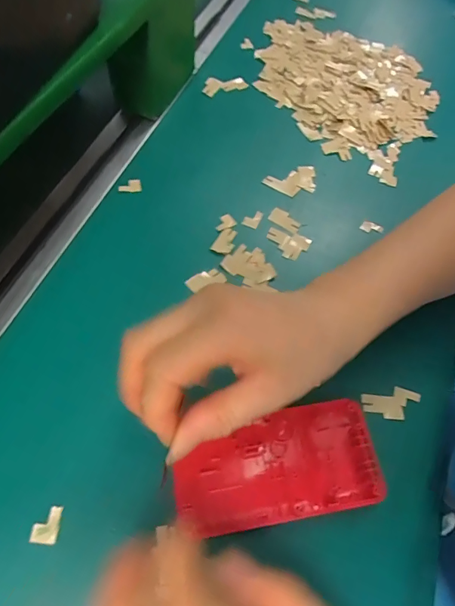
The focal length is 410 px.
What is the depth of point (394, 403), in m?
0.281
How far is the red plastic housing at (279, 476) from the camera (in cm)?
24.9
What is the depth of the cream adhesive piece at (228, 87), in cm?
43.6
